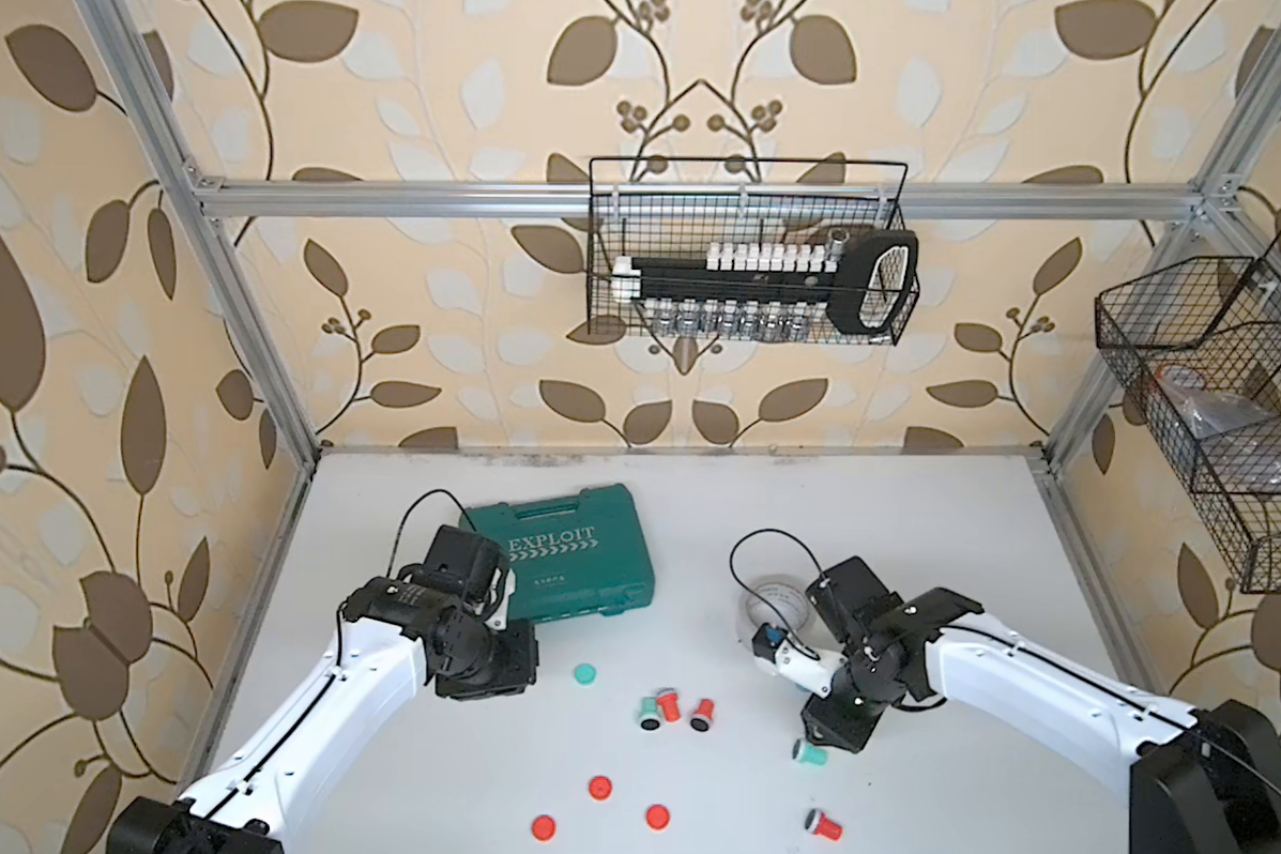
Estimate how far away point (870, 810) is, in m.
0.89
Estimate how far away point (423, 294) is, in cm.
104.6
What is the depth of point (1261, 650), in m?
0.89
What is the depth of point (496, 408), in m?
1.20
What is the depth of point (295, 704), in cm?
50.6
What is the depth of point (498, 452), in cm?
124.7
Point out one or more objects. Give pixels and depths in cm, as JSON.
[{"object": "aluminium cage frame", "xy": [1196, 202], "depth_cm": 91.8}, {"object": "black white tool in basket", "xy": [867, 284], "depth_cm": 85.0}, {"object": "plastic bag in basket", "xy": [1245, 446], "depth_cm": 71.5}]
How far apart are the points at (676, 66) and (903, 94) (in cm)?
24.8
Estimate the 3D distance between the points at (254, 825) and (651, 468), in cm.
88.0
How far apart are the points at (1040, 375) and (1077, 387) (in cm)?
6.7
